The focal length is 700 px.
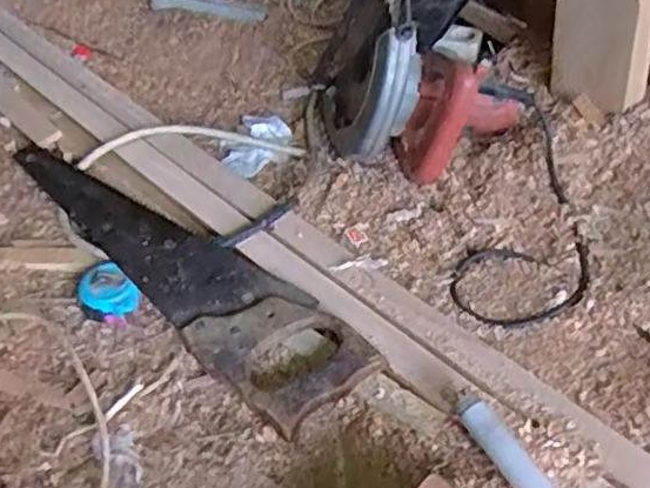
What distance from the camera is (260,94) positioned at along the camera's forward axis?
3.422ft

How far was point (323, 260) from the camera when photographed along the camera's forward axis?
2.435 ft

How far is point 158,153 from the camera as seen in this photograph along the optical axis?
883 millimetres

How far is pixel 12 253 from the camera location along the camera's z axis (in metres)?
0.789

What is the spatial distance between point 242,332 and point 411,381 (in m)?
0.164

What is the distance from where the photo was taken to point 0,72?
41.84 inches

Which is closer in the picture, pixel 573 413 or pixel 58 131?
pixel 573 413

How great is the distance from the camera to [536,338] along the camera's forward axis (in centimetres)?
67.7

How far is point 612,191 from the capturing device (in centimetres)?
81.2

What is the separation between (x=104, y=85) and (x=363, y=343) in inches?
23.80

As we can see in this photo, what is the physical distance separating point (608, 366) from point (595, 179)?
26.4cm

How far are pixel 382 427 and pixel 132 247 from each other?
1.110ft

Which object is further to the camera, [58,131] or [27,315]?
[58,131]

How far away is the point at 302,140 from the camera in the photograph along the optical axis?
0.933 metres

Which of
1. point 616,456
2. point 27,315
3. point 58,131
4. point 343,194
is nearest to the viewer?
point 616,456

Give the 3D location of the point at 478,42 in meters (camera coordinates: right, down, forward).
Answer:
(0.234, -0.306, 1.067)

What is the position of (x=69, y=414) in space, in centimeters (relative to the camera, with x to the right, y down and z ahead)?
(-23.8, 15.8, 64.6)

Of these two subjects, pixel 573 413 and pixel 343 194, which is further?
pixel 343 194

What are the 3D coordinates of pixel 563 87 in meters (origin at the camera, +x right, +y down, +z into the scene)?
(0.306, -0.201, 0.904)

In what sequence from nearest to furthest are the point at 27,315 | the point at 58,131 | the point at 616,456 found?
the point at 616,456
the point at 27,315
the point at 58,131

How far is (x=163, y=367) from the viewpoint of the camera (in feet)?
2.219

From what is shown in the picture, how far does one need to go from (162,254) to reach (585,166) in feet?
1.638

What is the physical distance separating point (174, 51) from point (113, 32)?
109 mm
